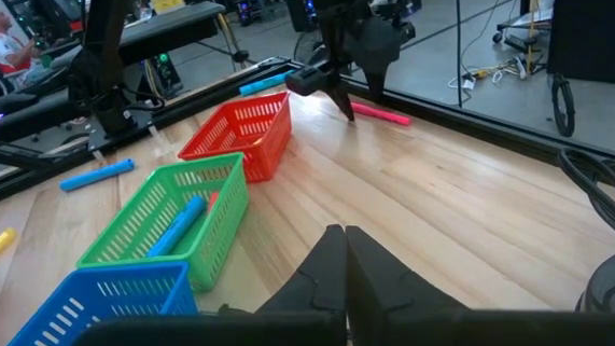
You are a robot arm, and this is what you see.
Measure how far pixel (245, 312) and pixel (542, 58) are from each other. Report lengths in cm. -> 283.8 cm.
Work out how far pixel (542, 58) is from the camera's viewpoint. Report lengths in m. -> 2.387 m.
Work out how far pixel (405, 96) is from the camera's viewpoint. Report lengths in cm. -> 50.0 cm.
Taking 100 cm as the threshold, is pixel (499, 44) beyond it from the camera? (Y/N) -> Y.
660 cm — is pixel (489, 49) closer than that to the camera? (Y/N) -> Y.
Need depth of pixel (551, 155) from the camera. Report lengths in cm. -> 32.3 cm.
